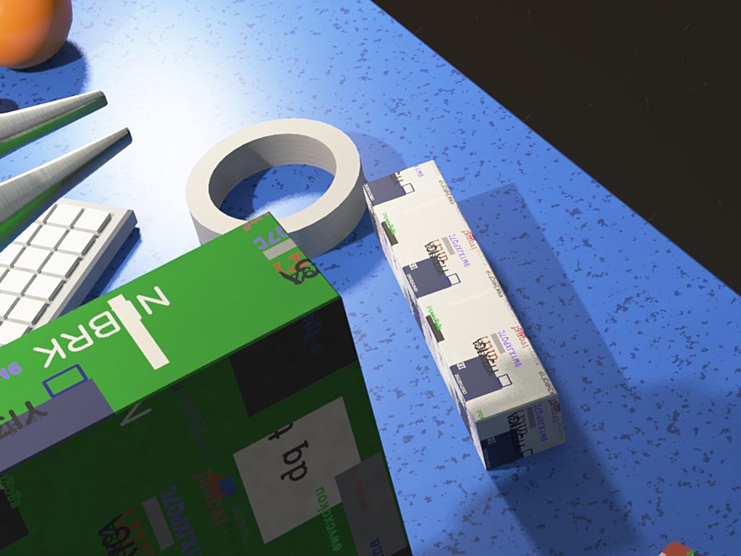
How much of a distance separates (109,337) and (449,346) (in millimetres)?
312

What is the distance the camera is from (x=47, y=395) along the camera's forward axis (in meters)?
0.73

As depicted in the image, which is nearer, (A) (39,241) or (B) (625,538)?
(B) (625,538)

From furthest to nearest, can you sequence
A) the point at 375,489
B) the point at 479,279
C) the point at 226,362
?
the point at 479,279 → the point at 375,489 → the point at 226,362

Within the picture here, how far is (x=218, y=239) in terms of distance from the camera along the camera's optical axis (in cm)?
77.8

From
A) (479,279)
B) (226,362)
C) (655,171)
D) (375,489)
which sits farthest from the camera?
(655,171)

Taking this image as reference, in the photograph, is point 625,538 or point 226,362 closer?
point 226,362

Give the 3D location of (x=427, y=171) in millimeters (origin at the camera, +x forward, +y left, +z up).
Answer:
(1132, -32, 59)

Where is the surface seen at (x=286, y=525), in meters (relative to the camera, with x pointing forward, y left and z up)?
(0.799, 0.033, -0.097)

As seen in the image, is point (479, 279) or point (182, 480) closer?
point (182, 480)

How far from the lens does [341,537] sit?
32.26 inches

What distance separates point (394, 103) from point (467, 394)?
289 millimetres

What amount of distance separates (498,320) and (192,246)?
8.85 inches

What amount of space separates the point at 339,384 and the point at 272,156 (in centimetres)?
46.1

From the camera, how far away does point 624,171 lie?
2224 mm

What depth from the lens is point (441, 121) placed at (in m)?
1.22

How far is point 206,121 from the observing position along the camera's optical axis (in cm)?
126.3

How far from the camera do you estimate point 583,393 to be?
1042 millimetres

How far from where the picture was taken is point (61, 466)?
72.3cm

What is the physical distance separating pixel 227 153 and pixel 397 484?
26.8 centimetres

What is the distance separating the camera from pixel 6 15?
1.29 meters

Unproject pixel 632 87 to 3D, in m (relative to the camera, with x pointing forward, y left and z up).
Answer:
(2.323, -0.300, 0.217)

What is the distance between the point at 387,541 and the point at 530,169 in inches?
15.31
